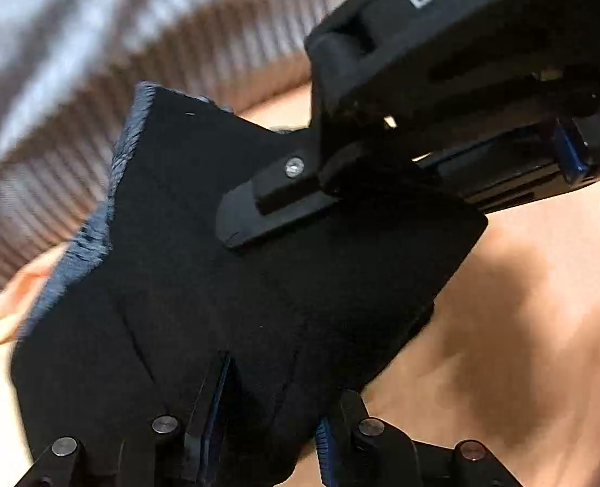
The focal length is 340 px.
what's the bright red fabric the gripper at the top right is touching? the fabric it's touching is black, not bright red.
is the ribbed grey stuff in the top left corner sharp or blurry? a bit blurry
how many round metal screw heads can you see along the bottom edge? there are four round screw heads along the bottom.
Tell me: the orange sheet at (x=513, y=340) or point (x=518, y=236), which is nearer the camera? The orange sheet at (x=513, y=340).
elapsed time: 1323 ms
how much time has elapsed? 1323 ms
